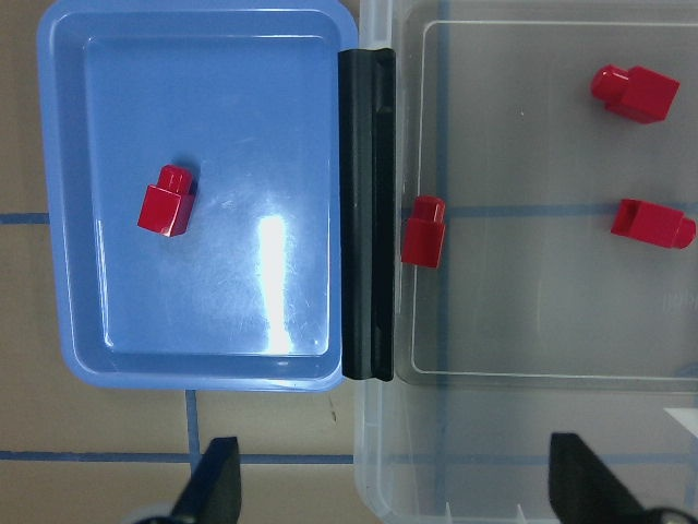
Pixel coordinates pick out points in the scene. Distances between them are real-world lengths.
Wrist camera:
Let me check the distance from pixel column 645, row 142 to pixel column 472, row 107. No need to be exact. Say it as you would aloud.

fifteen centimetres

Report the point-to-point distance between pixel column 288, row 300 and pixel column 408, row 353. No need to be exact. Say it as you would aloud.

twelve centimetres

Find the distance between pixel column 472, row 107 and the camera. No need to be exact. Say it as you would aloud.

forty-three centimetres

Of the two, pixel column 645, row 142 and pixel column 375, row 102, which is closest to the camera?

pixel column 375, row 102

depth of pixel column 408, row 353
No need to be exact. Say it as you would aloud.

forty-six centimetres

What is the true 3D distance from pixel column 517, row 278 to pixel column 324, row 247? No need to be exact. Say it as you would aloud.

seventeen centimetres

